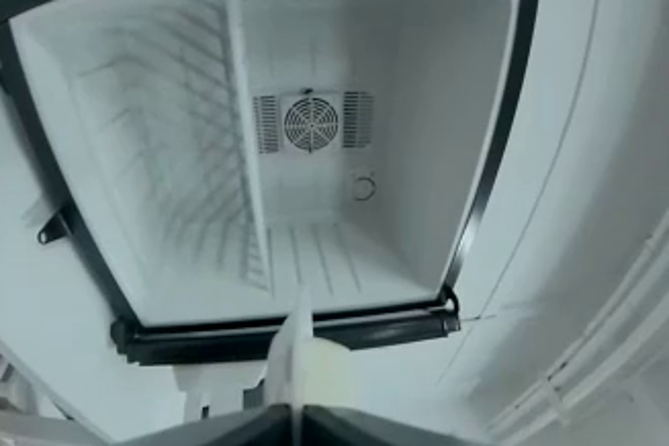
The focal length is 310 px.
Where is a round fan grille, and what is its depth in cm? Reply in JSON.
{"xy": [311, 119], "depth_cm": 43.6}
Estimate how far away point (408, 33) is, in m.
0.35
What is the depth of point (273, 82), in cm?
40.6
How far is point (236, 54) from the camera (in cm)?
24.2
